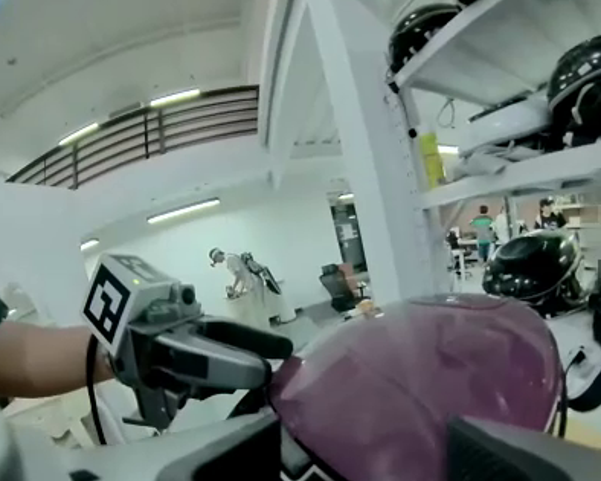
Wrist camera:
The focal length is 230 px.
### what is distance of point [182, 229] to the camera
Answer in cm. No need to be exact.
approx. 405 centimeters

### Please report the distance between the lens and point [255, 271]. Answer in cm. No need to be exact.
approx. 355 centimeters

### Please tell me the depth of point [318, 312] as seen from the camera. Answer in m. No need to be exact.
approx. 4.18 meters

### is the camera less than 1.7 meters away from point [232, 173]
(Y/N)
N

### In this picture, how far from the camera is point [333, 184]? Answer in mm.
approx. 4680 millimeters

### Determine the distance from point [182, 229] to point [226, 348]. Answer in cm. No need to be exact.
approx. 436 centimeters

